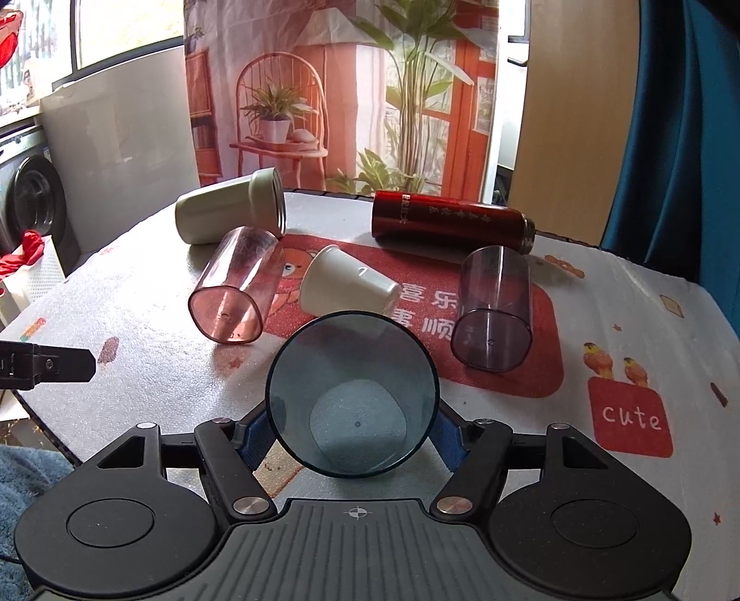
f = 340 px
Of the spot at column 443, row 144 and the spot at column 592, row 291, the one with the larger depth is the spot at column 443, row 144.
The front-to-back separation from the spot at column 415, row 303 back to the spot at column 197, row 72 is 26.9 inches.
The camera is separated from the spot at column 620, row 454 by 7.5 inches.
